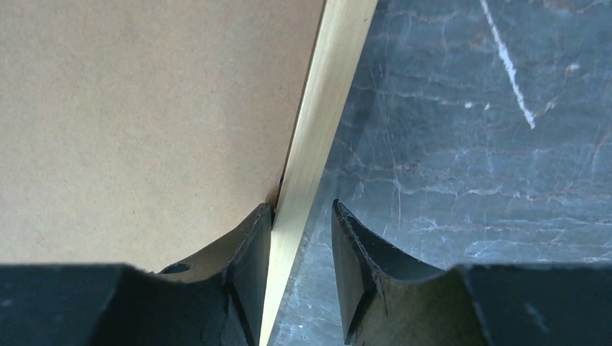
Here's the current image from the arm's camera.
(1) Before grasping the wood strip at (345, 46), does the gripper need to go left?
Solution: nope
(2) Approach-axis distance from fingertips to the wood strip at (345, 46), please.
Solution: The wood strip at (345, 46) is 1 in ahead.
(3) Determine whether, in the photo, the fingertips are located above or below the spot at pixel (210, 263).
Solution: In the photo, the fingertips are above the spot at pixel (210, 263).
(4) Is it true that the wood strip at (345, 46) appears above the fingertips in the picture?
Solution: Yep.
